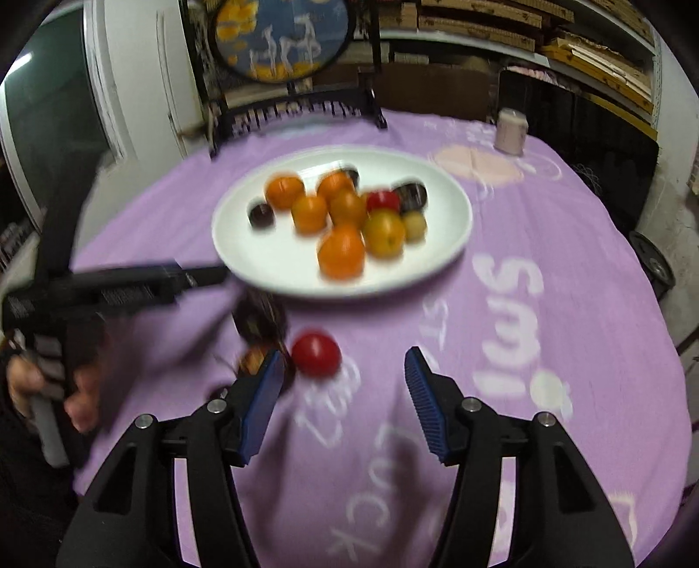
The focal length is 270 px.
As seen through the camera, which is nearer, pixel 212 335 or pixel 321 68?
pixel 212 335

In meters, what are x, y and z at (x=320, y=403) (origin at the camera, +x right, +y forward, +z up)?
(-0.016, 0.155, -0.073)

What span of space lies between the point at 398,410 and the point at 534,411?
3.72 inches

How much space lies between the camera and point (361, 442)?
0.137 meters

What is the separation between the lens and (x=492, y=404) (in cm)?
14.1

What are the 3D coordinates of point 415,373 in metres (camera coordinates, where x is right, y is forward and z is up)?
(0.029, 0.105, -0.037)

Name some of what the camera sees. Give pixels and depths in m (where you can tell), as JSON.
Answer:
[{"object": "round painted screen", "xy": [284, 39]}, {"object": "white oval plate", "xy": [419, 266]}, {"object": "red tomato", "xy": [315, 353], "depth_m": 0.153}, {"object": "drink can", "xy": [510, 126], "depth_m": 0.372}]

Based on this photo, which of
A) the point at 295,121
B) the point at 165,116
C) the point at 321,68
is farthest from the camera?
the point at 165,116

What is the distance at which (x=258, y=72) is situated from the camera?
414 millimetres

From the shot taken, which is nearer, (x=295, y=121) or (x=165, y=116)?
(x=295, y=121)

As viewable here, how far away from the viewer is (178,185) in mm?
405

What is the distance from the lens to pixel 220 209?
25.1 cm

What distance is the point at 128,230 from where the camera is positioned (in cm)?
31.5

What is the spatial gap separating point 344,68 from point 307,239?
45.92 inches

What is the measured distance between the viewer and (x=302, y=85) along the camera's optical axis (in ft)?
3.277

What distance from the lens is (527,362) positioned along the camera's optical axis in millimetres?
155

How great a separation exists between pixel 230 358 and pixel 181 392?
4.8 cm

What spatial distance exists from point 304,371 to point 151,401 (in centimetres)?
12.7
